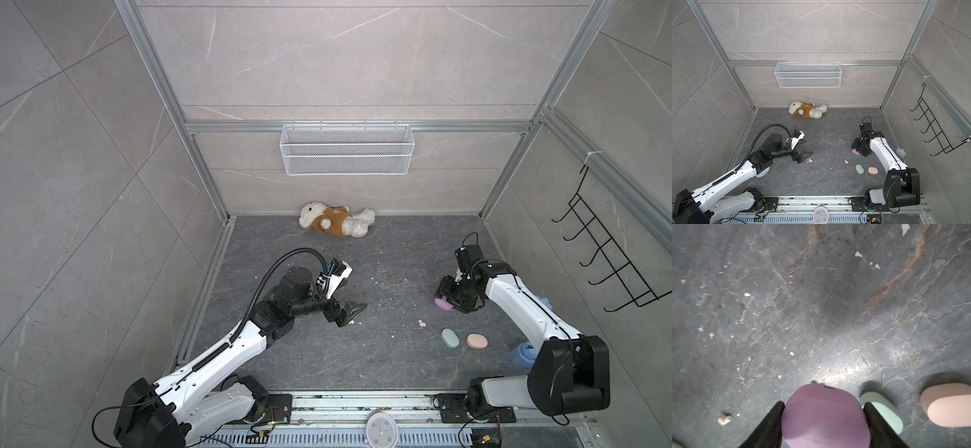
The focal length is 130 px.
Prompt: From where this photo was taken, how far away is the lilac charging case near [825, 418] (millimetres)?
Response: Approximately 75 millimeters

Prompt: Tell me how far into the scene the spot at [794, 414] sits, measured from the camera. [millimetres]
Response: Approximately 78 millimeters

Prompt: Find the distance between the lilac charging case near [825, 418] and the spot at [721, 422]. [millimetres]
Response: Approximately 328 millimeters

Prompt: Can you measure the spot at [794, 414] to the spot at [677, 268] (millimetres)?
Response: Approximately 292 millimeters

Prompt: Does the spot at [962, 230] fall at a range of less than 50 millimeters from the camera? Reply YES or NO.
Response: NO

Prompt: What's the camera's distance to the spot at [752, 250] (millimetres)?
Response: Approximately 169 millimeters

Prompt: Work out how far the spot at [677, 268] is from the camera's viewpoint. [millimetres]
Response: Approximately 208 millimeters

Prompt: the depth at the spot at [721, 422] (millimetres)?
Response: Approximately 279 millimeters

